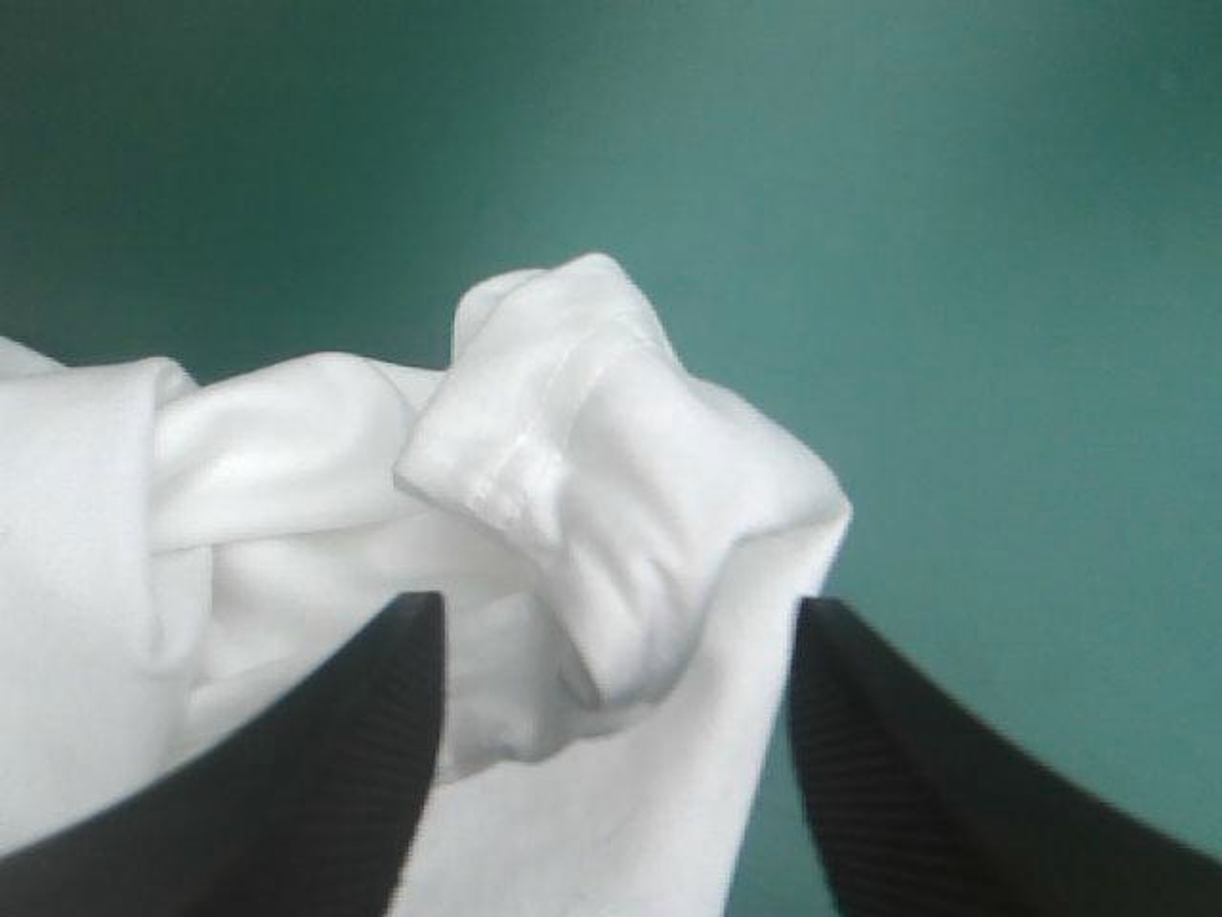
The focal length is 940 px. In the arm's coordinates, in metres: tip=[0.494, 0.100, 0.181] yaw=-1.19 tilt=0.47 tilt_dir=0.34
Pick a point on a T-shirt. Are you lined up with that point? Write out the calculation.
T-shirt: pixel (573, 495)
Spot straight below the gripper: (616, 652)
Gap right in the picture: about -0.007 m
Gap up in the picture: about 0.021 m
Picture right, in the arm's axes = (cos(yaw), sin(yaw)) = (cos(-1.19), sin(-1.19)) = (0.372, -0.928)
Picture up, in the arm's axes = (-sin(yaw), cos(yaw)) = (0.928, 0.372)
Move = gap right * picture right + gap up * picture up = -0.007 * (0.372, -0.928) + 0.021 * (0.928, 0.372) = (0.017, 0.014) m
Target = tip + move = (0.494, 0.100) + (0.017, 0.014) = (0.511, 0.114) m
Distance to move = sqrt(0.017^2 + 0.014^2) = 0.022 m
Lined up (within 0.02 m)? 0.022 >= 0.02, so no
